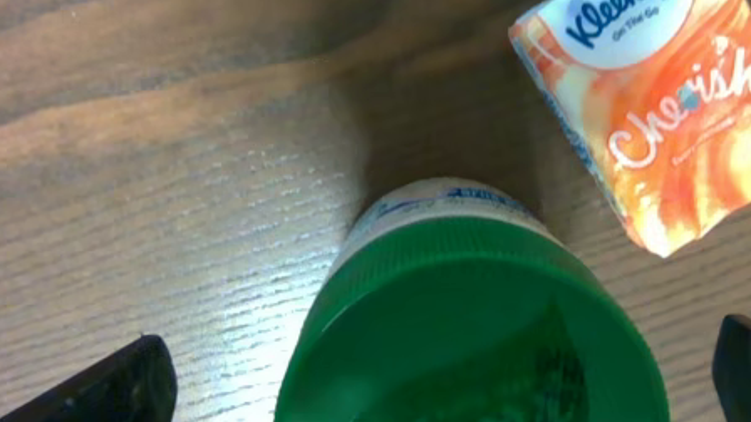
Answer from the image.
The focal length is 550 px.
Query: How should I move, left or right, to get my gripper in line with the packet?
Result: Right
